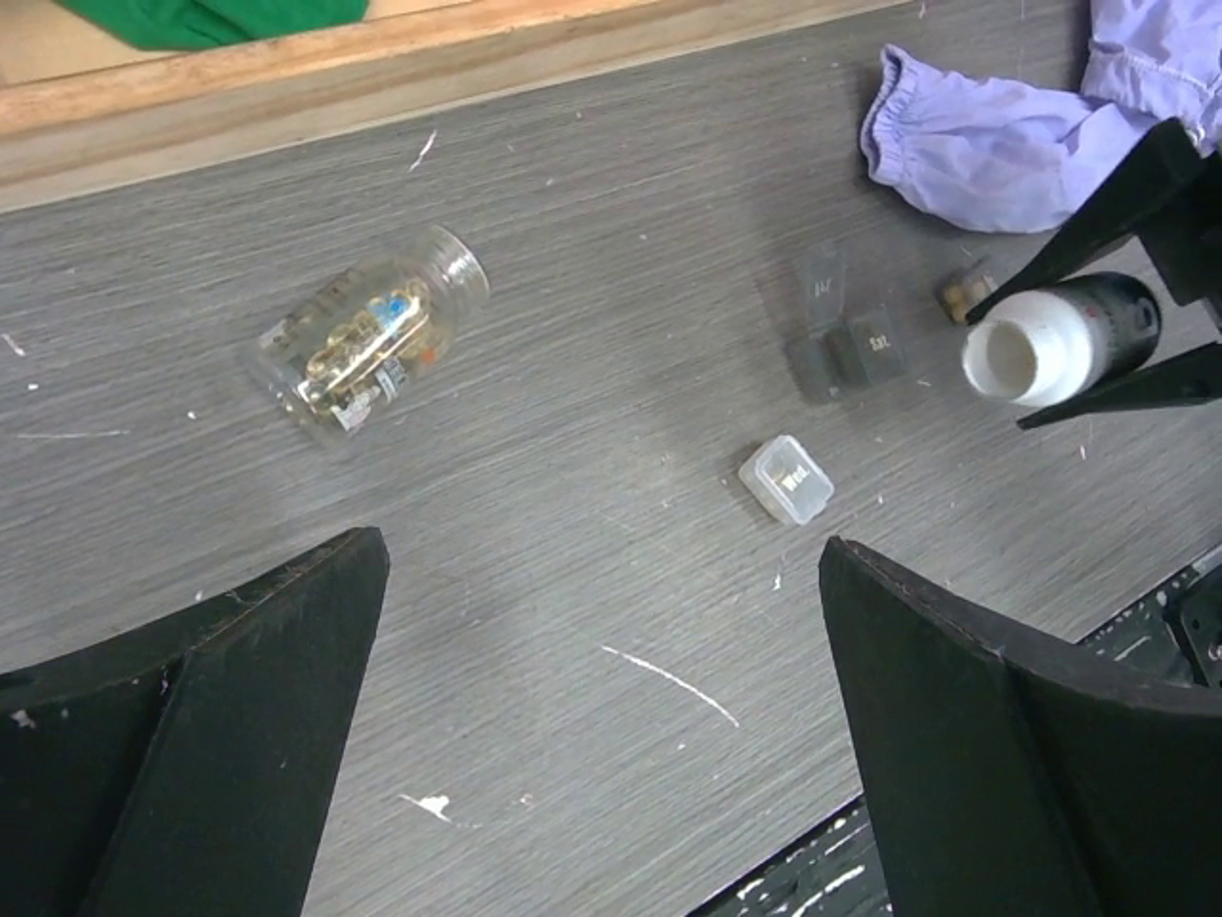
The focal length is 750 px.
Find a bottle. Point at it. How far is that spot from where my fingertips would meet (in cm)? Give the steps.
Where the fingertips would meet: at (600, 547), depth: about 14.9 cm
Bottle: at (1051, 342), depth: about 29.6 cm
Forward = object depth - fingertip depth = 29.6 - 14.9 = 14.7 cm
Right of the fingertips: about 17.8 cm
Down from the fingertips: about -6.4 cm
Total distance = sqrt(forward^2 + right^2 + down^2) = sqrt(14.7^2 + 17.8^2 + (-6.4)^2) = 24.0 cm
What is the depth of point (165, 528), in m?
0.292
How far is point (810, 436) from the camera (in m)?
0.396
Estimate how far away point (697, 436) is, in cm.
37.4
